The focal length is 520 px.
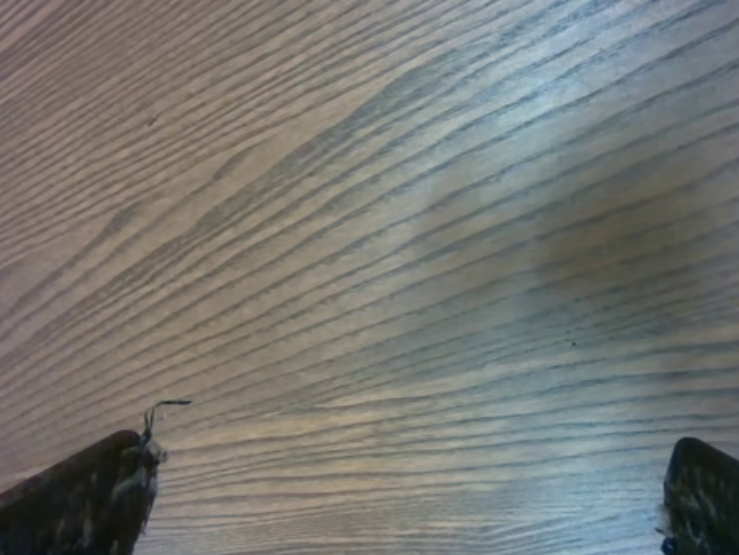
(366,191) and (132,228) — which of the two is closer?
(366,191)

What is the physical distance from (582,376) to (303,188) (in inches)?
5.39

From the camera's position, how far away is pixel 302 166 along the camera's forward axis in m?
0.222

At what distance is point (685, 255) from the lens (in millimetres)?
171

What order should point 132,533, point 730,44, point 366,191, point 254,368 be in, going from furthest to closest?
point 254,368, point 366,191, point 730,44, point 132,533

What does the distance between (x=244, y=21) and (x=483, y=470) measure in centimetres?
21.4

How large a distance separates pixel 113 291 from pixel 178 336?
4.5cm

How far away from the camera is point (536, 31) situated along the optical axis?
17.3cm

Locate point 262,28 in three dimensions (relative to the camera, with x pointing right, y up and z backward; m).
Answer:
(-0.043, 0.101, -0.214)

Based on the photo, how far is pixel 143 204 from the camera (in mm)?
261

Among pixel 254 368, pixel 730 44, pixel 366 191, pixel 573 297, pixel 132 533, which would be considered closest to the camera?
pixel 132 533

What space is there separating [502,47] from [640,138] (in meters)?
0.058

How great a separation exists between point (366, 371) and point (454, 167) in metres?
0.098

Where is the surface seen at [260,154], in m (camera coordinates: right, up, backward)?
(-0.046, 0.053, -0.229)

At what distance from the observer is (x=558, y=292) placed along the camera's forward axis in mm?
192

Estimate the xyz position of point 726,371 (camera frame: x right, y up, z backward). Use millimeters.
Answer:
(128, -34, -174)

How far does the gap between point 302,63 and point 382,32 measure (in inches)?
1.42

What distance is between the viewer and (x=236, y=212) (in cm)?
24.1

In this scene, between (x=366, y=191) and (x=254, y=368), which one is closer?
(x=366, y=191)

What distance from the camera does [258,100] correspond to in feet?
0.730

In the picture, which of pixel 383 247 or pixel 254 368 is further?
pixel 254 368

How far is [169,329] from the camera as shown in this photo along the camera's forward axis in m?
0.274

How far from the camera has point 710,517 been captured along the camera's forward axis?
7.8 centimetres
